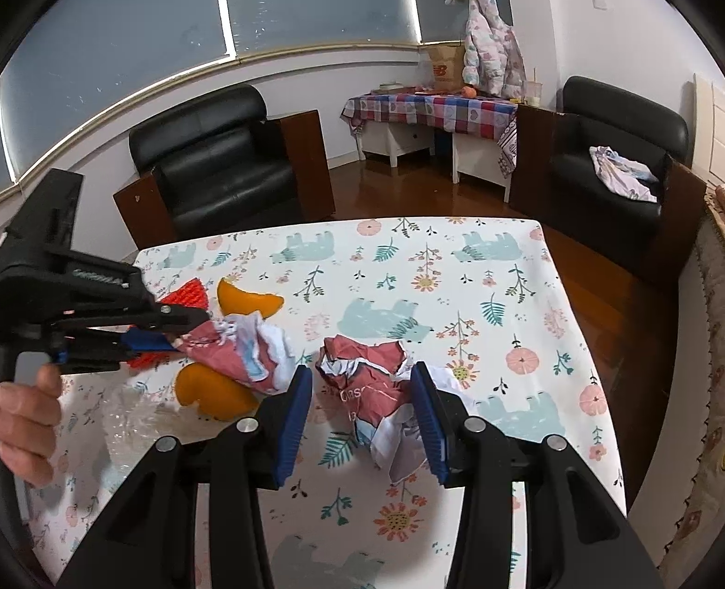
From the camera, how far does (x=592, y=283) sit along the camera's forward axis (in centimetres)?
82.2

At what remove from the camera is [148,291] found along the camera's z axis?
12.4 cm

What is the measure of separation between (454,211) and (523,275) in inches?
48.09

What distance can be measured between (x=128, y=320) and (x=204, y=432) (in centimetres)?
8.5

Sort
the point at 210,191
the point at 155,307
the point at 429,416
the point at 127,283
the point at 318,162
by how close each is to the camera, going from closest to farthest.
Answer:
the point at 429,416 < the point at 127,283 < the point at 155,307 < the point at 210,191 < the point at 318,162

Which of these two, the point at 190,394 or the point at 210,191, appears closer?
the point at 190,394

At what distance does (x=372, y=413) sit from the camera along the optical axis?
10.3 cm

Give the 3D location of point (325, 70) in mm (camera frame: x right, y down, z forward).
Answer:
(-257, -1571, 1528)

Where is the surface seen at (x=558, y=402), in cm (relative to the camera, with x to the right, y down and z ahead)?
(11.5, 6.3, 12.9)

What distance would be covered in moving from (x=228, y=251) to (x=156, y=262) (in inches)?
5.07

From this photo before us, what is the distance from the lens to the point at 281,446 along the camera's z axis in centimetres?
6.9

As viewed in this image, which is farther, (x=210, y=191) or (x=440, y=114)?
(x=440, y=114)

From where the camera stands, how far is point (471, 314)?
19.3 centimetres

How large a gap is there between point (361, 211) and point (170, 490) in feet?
4.77

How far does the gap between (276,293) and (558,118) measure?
1.32 m

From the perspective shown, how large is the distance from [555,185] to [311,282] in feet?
4.03

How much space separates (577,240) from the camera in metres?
1.00

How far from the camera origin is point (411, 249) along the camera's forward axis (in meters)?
0.25

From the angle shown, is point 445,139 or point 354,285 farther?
point 445,139

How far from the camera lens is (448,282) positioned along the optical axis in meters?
0.22

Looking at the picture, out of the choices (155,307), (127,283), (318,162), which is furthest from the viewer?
(318,162)

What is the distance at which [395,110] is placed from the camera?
1.53 metres

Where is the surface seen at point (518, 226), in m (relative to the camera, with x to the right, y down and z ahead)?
(0.157, -0.069, 0.251)
